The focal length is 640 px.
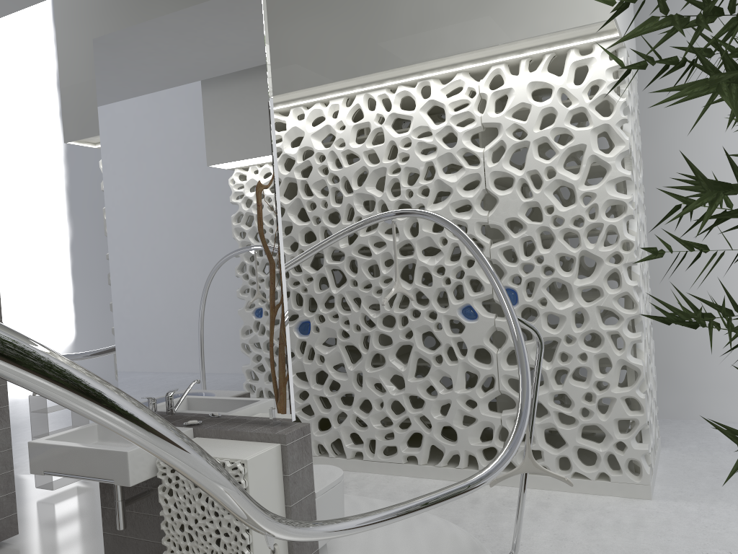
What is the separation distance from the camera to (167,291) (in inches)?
126

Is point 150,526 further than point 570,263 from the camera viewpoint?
No

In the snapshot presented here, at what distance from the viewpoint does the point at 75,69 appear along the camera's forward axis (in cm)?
611

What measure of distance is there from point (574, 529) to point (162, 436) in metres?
3.54

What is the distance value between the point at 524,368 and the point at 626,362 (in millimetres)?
1511

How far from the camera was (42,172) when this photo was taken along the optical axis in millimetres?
10411

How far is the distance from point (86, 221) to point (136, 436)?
9.91m

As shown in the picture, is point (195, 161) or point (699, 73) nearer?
point (195, 161)

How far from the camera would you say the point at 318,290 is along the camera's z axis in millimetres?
5482

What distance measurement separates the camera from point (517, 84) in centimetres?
460

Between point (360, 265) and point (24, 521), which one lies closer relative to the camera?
point (24, 521)

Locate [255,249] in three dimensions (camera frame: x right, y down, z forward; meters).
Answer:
(-0.52, -0.13, 2.95)

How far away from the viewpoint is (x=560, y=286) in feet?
22.1

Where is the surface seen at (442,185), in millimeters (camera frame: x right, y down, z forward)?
(563, -707, 4918)

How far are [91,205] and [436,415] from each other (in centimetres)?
724

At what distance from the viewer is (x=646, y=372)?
451 cm

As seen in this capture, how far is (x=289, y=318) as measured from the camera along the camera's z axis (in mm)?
5648

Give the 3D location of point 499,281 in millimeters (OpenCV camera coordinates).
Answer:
(737, 27, 3621)

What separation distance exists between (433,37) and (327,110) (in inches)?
47.8

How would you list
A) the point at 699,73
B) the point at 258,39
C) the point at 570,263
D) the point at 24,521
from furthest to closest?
1. the point at 699,73
2. the point at 570,263
3. the point at 24,521
4. the point at 258,39

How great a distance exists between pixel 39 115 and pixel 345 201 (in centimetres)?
752

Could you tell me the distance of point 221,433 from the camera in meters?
2.93

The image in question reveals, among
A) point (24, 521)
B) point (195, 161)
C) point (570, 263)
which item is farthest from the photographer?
point (570, 263)
